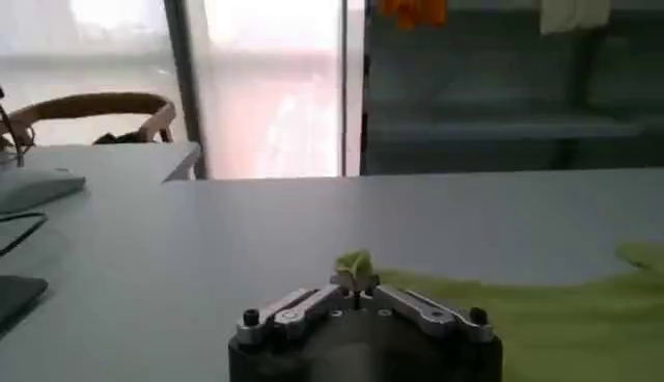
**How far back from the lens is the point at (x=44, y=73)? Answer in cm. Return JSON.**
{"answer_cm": 152.0}

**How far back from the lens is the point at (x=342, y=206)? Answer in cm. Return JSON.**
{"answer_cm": 42.4}

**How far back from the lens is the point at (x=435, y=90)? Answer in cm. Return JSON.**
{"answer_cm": 138.0}

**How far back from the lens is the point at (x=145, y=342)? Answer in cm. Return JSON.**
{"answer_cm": 23.7}

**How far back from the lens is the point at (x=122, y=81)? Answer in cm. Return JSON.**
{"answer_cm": 154.3}

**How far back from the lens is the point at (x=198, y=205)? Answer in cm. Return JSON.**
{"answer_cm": 43.0}

